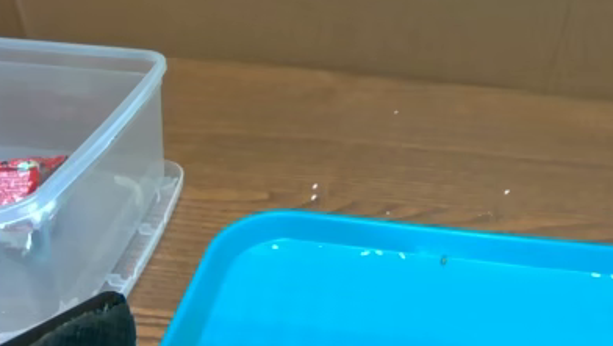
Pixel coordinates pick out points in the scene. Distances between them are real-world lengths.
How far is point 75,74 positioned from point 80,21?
1.005ft

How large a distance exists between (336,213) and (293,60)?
0.286m

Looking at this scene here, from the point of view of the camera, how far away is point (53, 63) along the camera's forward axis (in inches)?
14.58

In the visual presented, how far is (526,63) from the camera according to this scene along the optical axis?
570 millimetres

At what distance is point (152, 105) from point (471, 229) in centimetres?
24.2

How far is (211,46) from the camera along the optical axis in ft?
2.055

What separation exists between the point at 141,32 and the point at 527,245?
50.6cm

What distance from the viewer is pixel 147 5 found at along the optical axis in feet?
2.004

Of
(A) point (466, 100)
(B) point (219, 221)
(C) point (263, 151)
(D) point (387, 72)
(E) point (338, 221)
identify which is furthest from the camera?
(D) point (387, 72)

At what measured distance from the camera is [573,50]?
55.2 centimetres

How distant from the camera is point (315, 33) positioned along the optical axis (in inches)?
23.41

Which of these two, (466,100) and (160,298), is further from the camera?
(466,100)

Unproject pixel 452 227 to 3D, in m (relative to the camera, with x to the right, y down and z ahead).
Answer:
(0.111, 0.041, 0.376)

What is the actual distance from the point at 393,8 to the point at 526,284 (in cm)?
35.7

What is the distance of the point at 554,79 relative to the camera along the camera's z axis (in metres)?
0.574

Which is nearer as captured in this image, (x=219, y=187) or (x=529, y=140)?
(x=219, y=187)

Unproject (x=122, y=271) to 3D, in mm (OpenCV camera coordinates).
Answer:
(-111, 60, 336)

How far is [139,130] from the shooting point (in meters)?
0.333

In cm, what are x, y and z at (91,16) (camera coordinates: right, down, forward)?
(-25.2, -18.6, 63.0)

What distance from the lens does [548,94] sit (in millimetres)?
576

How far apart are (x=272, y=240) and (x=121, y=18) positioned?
40.3cm

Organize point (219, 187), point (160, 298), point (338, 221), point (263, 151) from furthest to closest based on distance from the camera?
point (263, 151) → point (219, 187) → point (338, 221) → point (160, 298)

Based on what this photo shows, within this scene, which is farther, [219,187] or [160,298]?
[219,187]
